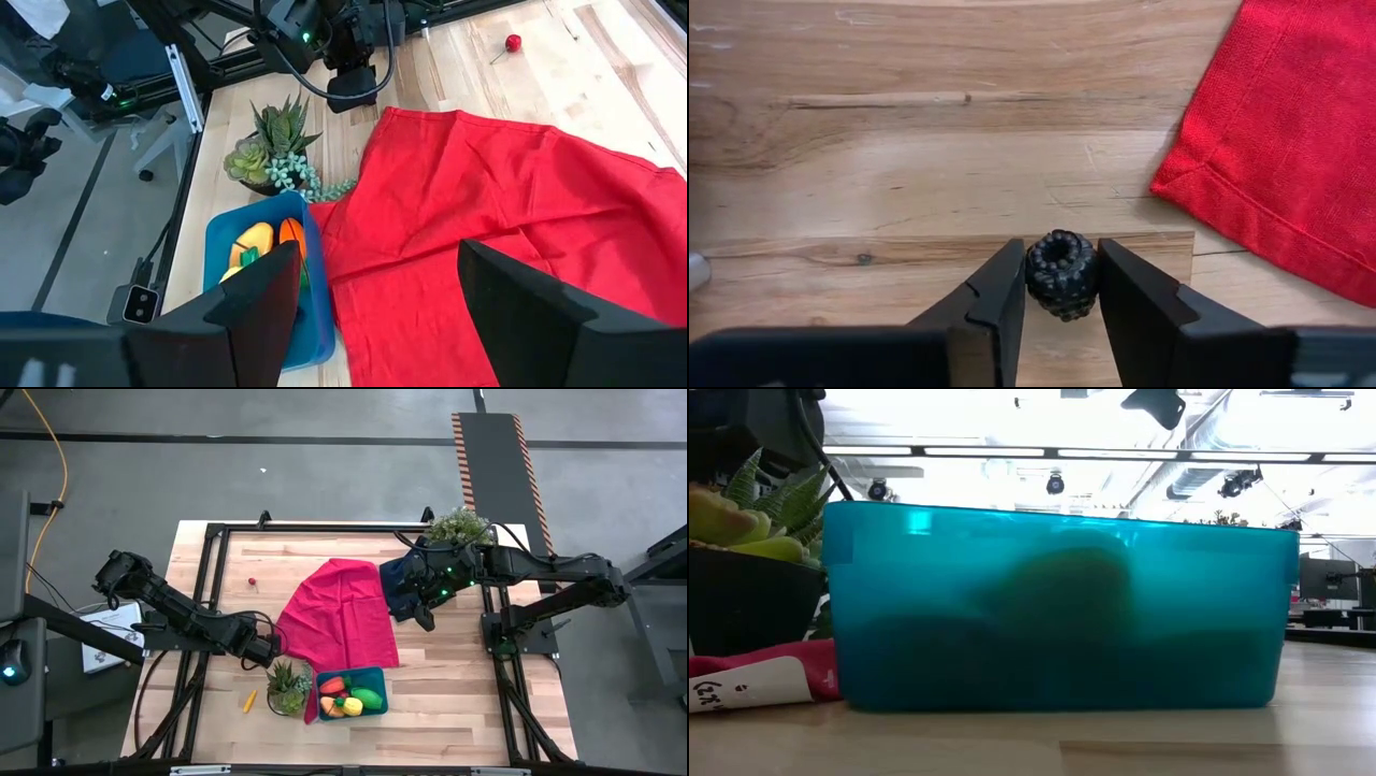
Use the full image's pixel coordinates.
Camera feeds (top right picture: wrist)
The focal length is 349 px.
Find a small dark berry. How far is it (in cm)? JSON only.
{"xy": [1063, 274], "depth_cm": 9.7}
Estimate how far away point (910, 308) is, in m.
0.12
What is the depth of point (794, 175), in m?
0.11
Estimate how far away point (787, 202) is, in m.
0.11
